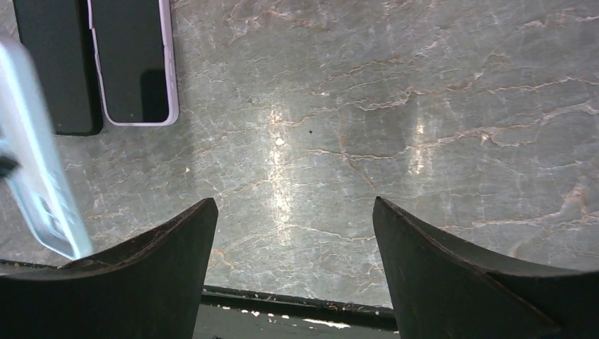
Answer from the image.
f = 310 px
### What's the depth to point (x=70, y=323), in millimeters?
57 millimeters.

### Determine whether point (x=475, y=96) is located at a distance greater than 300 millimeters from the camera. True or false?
False.

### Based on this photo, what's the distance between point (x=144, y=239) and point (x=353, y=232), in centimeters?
19.8 centimeters.

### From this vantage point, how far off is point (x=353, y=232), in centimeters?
26.4 centimeters.

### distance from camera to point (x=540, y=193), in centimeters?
22.1 centimeters.

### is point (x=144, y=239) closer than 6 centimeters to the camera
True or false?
False.

